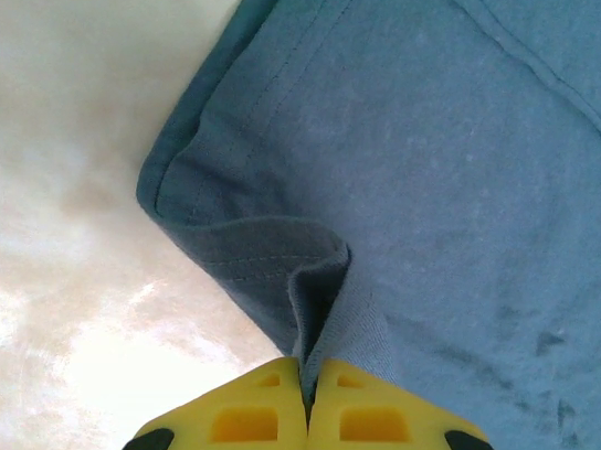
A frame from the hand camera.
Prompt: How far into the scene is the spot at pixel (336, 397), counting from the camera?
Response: 7.4 centimetres

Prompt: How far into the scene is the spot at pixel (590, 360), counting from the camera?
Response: 23.0 centimetres

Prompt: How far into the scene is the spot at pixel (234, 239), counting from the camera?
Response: 12.0 centimetres

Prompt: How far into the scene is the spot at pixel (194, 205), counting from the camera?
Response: 13.1 centimetres

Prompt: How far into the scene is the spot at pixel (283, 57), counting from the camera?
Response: 13.3 centimetres

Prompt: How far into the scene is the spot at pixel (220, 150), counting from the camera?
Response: 13.0 centimetres

